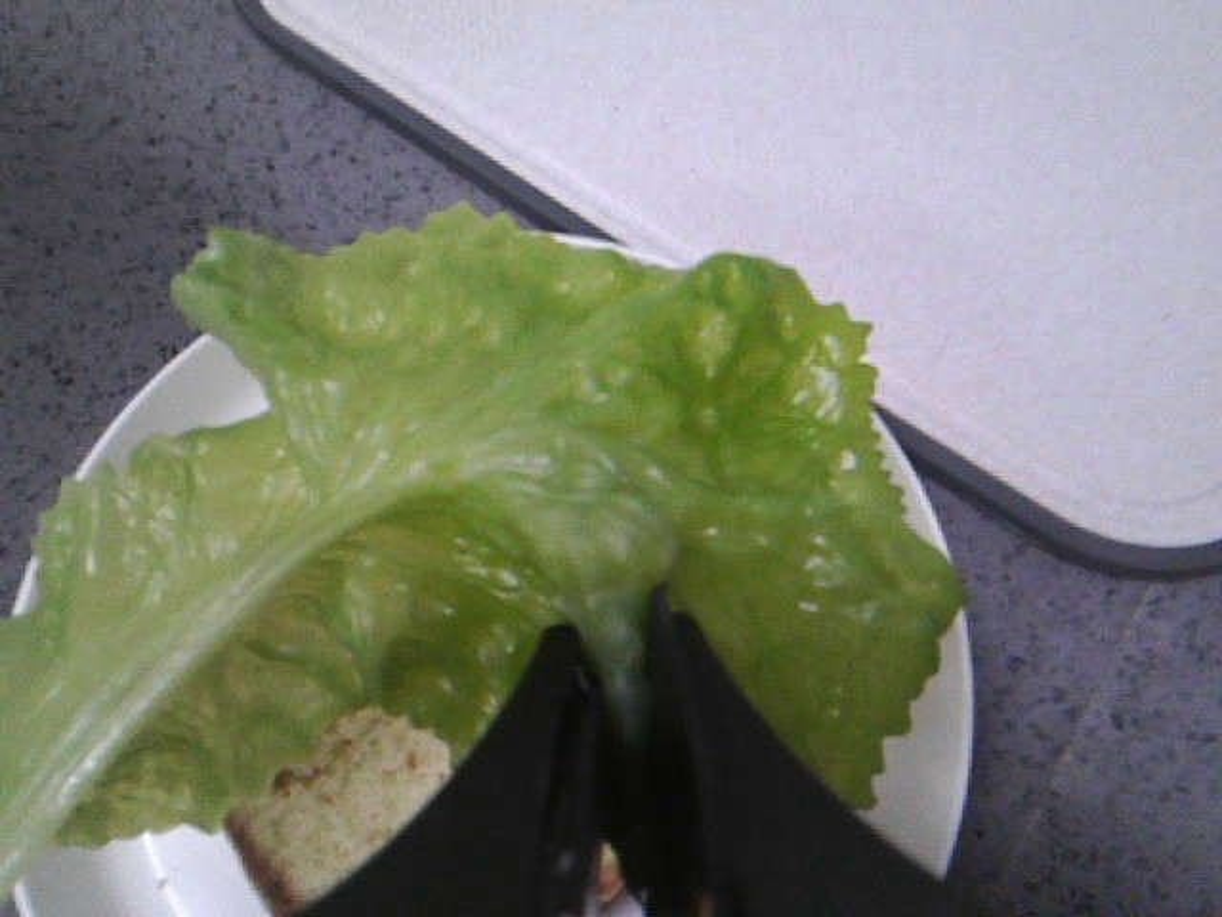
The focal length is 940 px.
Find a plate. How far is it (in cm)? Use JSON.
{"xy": [180, 874], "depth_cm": 18.3}
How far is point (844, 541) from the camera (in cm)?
13.6
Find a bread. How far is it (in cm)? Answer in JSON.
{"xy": [329, 810], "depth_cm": 17.0}
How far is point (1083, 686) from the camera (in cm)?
20.3
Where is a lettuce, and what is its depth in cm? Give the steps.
Location: (520, 428)
Edges: (41, 564), (893, 483)
Size in pixels = √((893 - 41)² + (564 - 483)²) = 856 px
Real size ≈ 12.8 cm
Distance = focal length × real size / size in pixels = 940 × 12.8 / 856 = 14.1 cm
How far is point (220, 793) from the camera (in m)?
0.13
